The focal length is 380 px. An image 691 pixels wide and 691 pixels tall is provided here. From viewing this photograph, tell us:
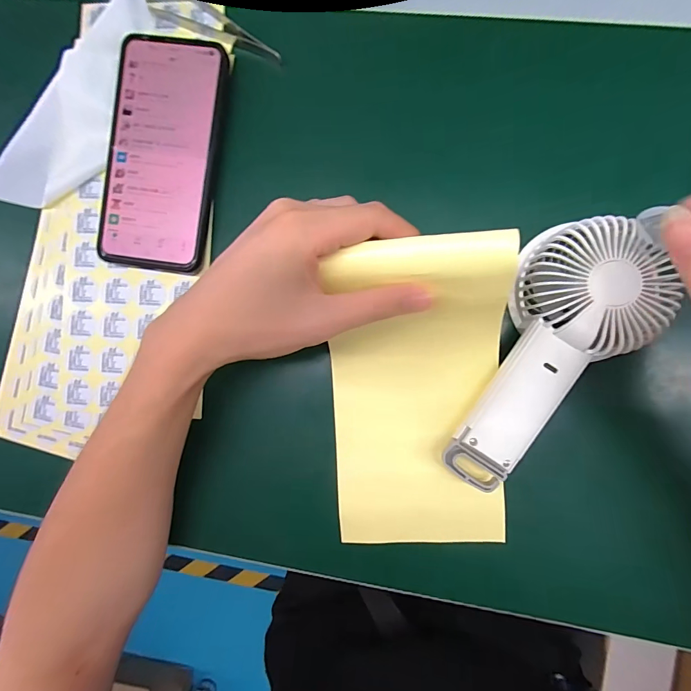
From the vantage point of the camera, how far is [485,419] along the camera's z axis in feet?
0.741

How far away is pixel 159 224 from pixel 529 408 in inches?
10.81

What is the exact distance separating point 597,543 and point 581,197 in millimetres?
301

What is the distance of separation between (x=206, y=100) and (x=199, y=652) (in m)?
1.397

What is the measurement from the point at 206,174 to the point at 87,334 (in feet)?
0.488

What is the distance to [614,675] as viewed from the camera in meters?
1.022

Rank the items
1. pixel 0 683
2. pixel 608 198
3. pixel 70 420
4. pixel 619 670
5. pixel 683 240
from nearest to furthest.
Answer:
pixel 683 240, pixel 0 683, pixel 70 420, pixel 608 198, pixel 619 670

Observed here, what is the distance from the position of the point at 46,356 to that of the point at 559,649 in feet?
1.688

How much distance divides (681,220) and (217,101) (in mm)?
279

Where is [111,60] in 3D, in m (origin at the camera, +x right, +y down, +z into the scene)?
(-0.166, -0.202, 0.267)

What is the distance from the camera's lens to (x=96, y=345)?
28.1cm

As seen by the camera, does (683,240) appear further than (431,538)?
No

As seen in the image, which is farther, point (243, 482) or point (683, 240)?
point (243, 482)

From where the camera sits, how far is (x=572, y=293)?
8.47 inches

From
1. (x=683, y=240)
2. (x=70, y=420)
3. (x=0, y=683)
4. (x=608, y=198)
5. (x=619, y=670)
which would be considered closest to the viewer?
(x=683, y=240)

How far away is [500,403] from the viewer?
0.225 meters

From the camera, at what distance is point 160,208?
267mm

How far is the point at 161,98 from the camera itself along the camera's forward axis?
265 millimetres

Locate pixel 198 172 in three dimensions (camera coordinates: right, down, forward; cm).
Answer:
(-10.3, -12.1, 26.3)

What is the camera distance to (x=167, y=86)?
0.264m

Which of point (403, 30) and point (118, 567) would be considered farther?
point (403, 30)

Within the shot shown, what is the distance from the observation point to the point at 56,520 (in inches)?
9.09

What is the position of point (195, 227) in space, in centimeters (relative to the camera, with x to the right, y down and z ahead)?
(-10.6, -8.3, 26.4)
